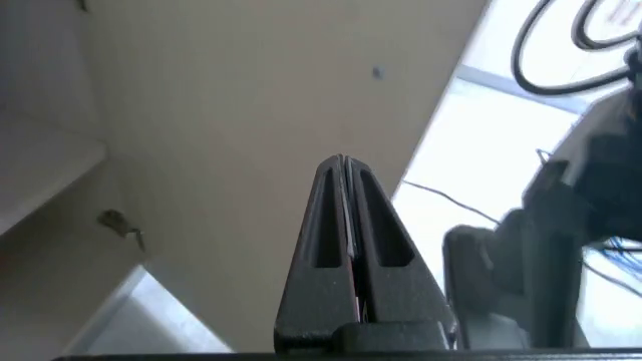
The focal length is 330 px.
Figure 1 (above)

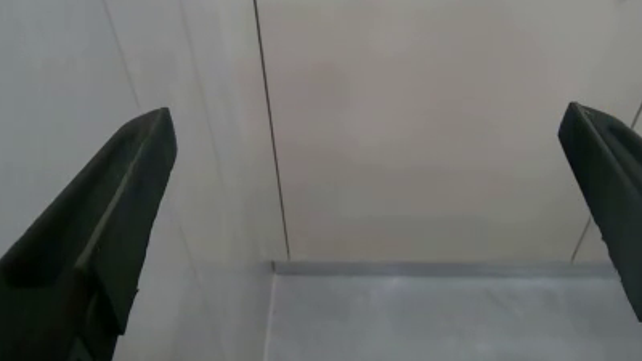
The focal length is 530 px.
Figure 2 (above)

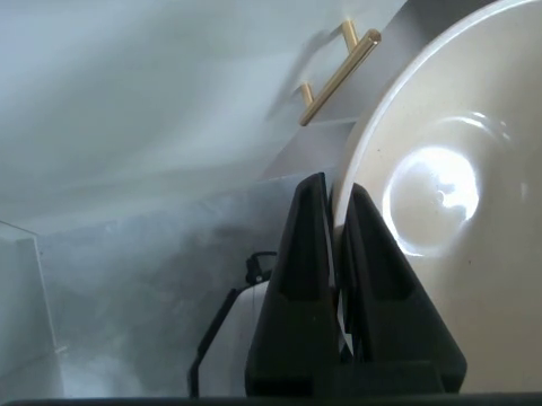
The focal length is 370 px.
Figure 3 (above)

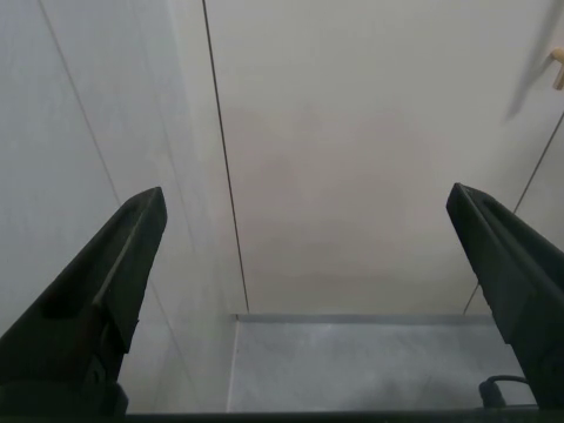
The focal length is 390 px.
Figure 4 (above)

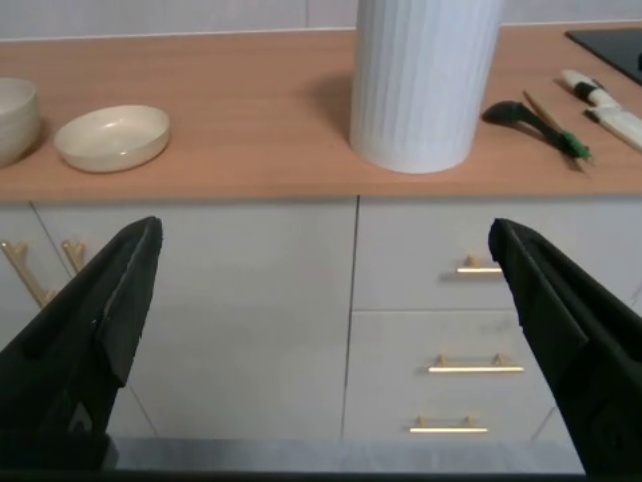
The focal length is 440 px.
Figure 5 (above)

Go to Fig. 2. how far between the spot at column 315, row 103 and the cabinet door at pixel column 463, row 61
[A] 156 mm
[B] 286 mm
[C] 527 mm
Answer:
A
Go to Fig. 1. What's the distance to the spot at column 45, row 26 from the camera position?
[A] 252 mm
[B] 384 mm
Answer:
B
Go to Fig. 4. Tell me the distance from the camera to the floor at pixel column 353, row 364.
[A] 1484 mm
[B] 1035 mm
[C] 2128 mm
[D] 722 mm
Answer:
D
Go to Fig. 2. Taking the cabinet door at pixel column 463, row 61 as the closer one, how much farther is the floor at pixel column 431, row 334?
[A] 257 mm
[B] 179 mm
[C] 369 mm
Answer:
A
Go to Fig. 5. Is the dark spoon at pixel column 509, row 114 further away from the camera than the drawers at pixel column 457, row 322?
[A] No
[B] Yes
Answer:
A
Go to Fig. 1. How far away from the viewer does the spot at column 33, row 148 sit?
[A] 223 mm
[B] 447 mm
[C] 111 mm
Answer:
B
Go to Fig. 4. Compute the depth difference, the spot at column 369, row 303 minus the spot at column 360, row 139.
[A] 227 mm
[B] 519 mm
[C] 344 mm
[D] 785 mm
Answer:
A
